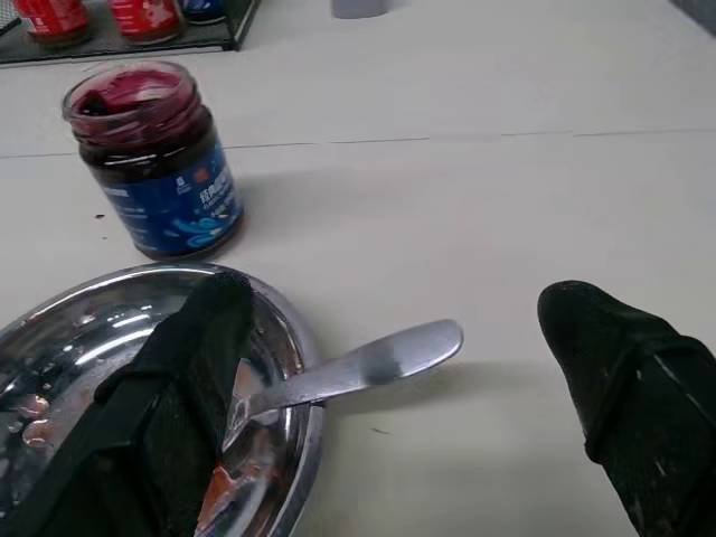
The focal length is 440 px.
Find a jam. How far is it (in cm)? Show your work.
Location: (142, 125)
Edges: (99, 185), (217, 137)
Apparent span = sqrt((217 - 99)**2 + (185 - 137)**2) = 127 px
Real span ~ 5.5 cm
Depth = focal length * real span / apparent span = 440 * 5.5 / 127 = 19.1 cm
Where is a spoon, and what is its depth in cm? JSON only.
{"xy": [406, 352], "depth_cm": 15.1}
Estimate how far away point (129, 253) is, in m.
0.238
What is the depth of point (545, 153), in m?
0.265
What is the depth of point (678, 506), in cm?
6.3
